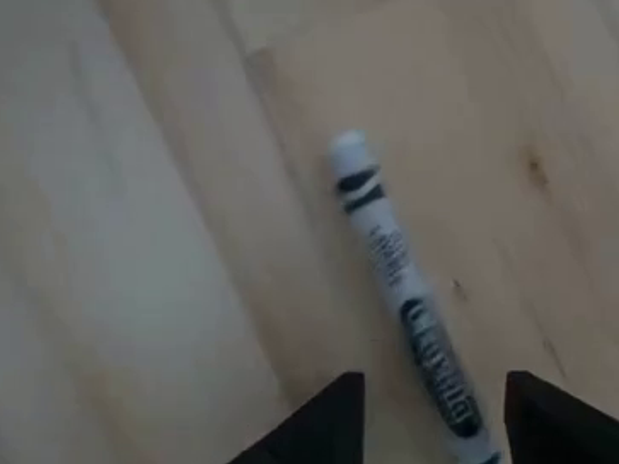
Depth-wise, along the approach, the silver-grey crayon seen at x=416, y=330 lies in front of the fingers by 1 centimeter.
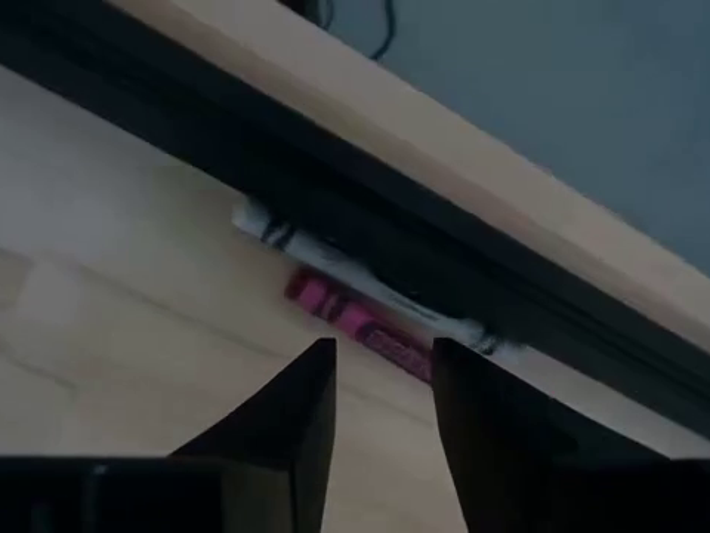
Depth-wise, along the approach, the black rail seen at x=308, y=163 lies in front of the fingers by 1 centimeter.
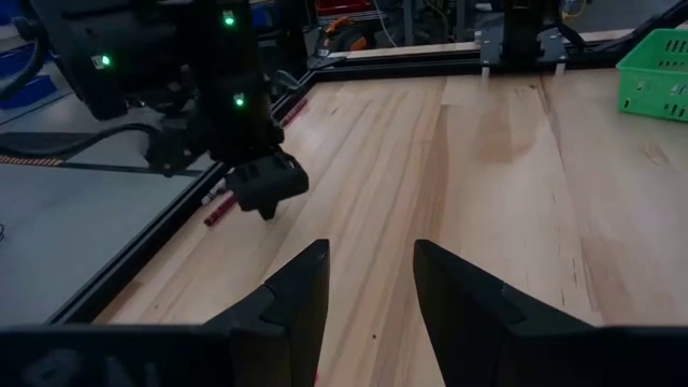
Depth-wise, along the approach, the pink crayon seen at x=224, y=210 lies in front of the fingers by 27 centimeters.
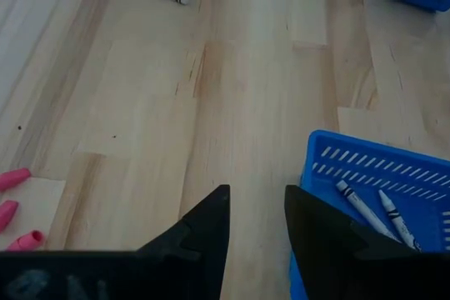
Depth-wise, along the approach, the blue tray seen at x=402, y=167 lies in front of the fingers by 9 centimeters.
